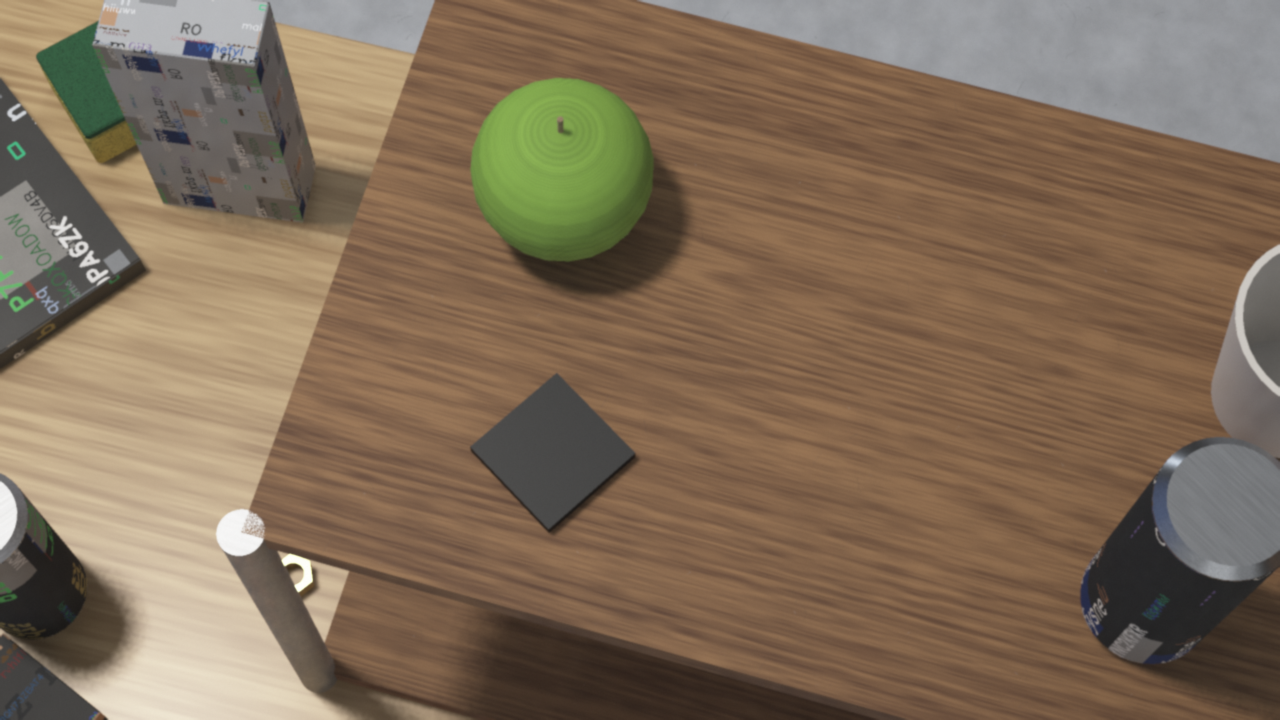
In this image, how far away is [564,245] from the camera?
0.890m

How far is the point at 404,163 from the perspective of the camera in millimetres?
949

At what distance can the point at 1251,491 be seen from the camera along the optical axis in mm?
758

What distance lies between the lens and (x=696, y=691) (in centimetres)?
111.2

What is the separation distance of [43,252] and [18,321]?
4.2 cm

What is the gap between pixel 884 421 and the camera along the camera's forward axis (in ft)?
2.980

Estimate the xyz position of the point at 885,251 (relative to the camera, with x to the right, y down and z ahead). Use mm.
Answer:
(107, -47, 937)

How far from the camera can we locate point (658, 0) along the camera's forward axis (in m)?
2.126

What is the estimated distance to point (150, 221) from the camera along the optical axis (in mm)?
1220

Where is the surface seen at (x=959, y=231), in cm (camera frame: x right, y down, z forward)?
(13.9, -5.6, 94.1)

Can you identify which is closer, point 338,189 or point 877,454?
point 877,454

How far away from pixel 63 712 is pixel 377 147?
1.192ft

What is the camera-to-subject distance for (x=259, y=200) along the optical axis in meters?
1.200

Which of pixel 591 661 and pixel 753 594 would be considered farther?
pixel 591 661

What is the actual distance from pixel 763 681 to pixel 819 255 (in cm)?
18.9

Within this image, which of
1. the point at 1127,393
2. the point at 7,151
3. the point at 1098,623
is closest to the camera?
the point at 1098,623

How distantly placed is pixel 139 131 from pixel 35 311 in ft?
0.404
